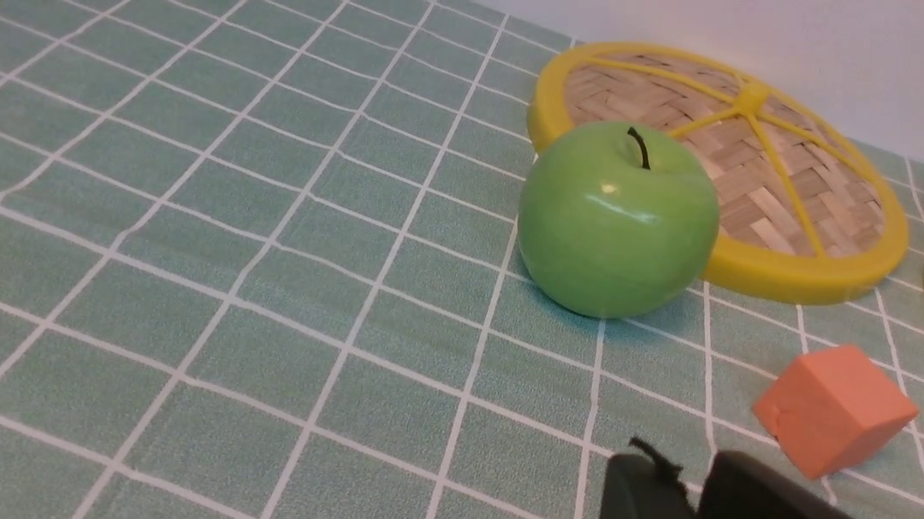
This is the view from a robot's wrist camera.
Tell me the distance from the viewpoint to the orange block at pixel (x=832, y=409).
Roughly 28.8cm.

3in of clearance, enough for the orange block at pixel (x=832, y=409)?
yes

